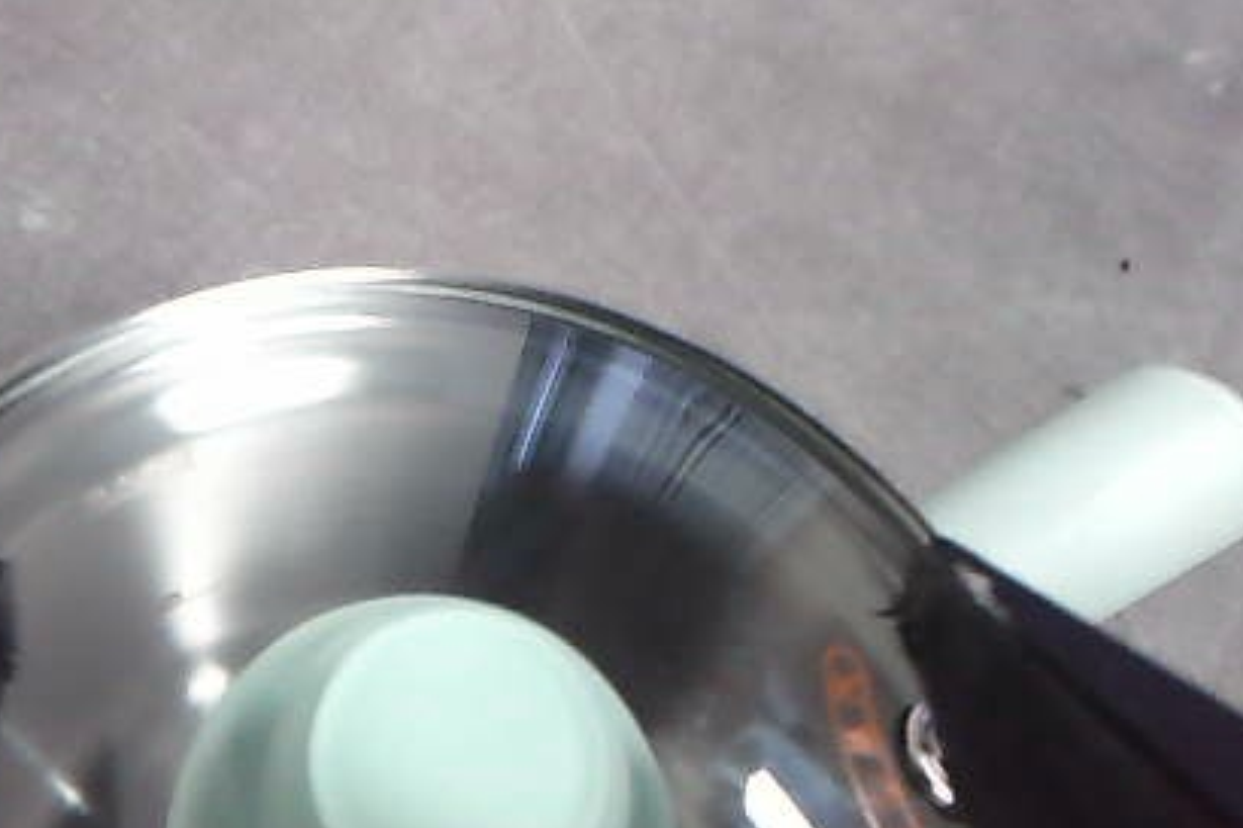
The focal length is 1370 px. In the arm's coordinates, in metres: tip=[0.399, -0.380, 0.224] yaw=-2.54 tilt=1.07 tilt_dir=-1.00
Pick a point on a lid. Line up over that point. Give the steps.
Lid: pixel (274, 453)
Where the gripper would land: (472, 598)
Offset right in the image ≈ -0.023 m
Offset up in the image ≈ 0.037 m
Image right, in the arm's axes = (cos(yaw), sin(yaw)) = (cos(-2.54), sin(-2.54)) = (-0.824, -0.566)
Image up, in the arm's axes = (-sin(yaw), cos(yaw)) = (0.566, -0.824)
Move = offset right · image right + offset up · image up = -0.023 · (-0.824, -0.566) + 0.037 · (0.566, -0.824) = (0.040, -0.017) m
Goal = tip + move = (0.399, -0.380) + (0.040, -0.017) = (0.439, -0.397) m
Distance to move = √(0.040² + (-0.017)²) = 0.043 m
Lined up already (within 0.02 m)? 0.043 ≥ 0.02, so no
